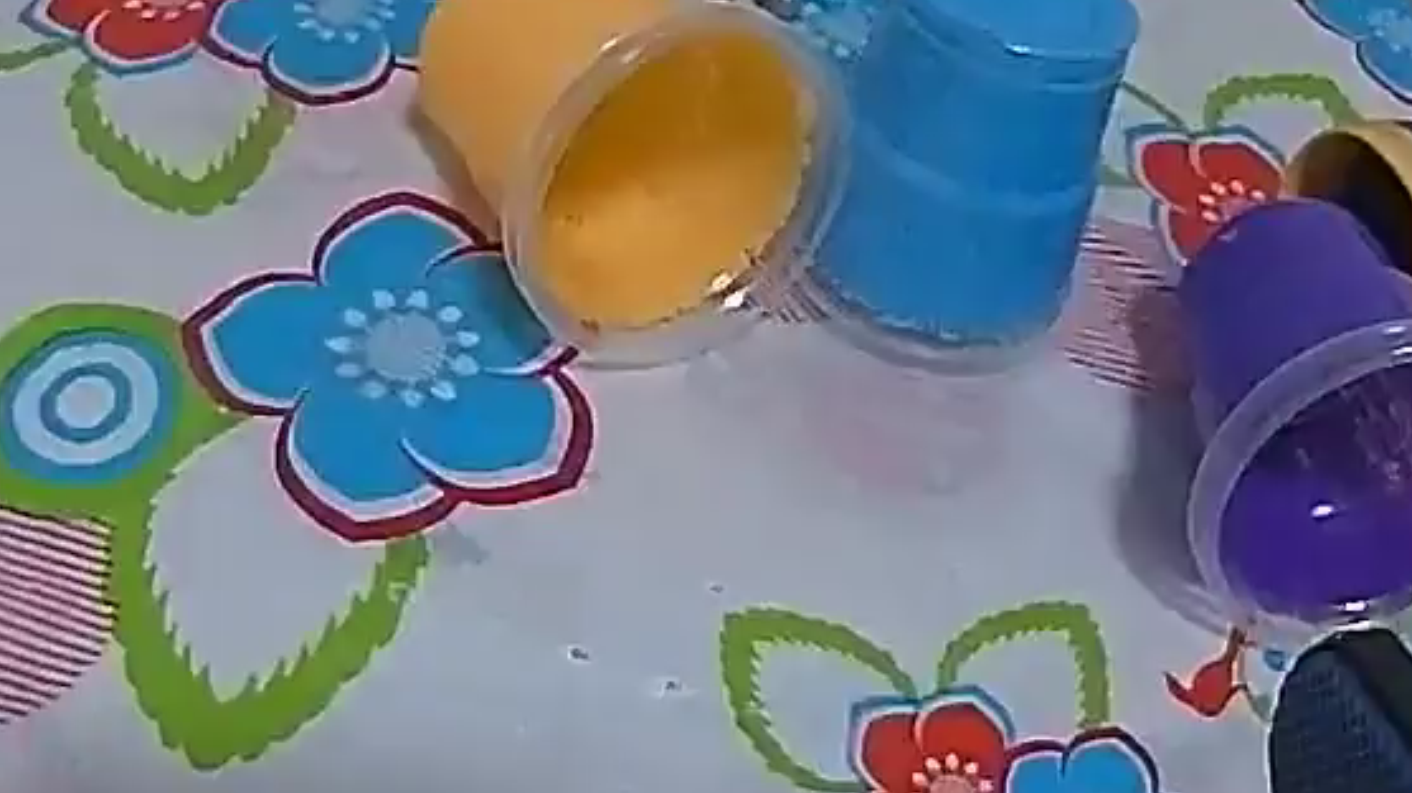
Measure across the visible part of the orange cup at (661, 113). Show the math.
Physical size ≈ 7.2 cm
Edges: (490, 214), (794, 36)
Size in the image = √((794 − 490)² + (214 − 36)²) = 352 px
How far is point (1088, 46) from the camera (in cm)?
30.4
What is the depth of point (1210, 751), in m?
0.27
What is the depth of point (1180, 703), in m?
0.28
